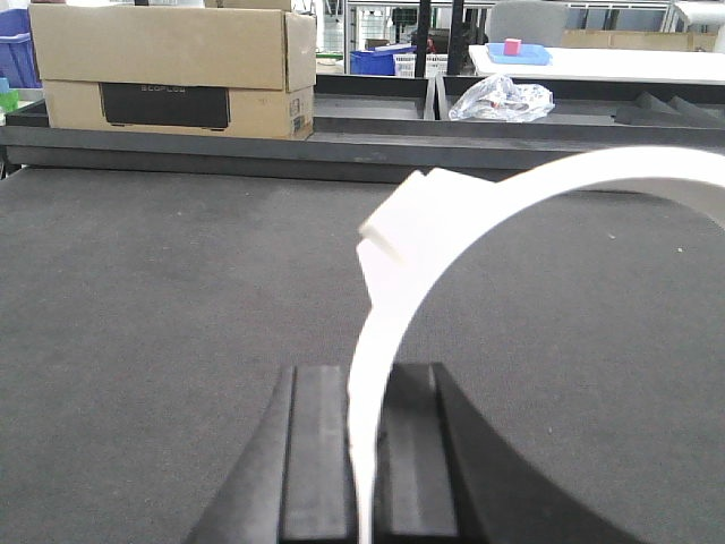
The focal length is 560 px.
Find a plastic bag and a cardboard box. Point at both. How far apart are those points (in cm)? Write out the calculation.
Plastic bag: at (496, 99), depth ≈ 175.0 cm
Cardboard box: at (179, 70), depth ≈ 102.7 cm
Gap across the image ≈ 76.5 cm
Depth gap = 175.0 − 102.7 = 72.3 cm
Straight-line distance = √(gap across the image² + depth gap²) = √(76.5² + 72.3²) = 105.3 cm
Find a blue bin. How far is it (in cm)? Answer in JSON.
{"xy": [20, 45], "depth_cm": 163.4}
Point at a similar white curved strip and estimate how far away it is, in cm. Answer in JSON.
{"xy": [442, 210], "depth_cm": 11.9}
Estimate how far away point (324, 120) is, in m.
1.266
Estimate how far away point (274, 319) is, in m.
0.687
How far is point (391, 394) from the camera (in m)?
0.098
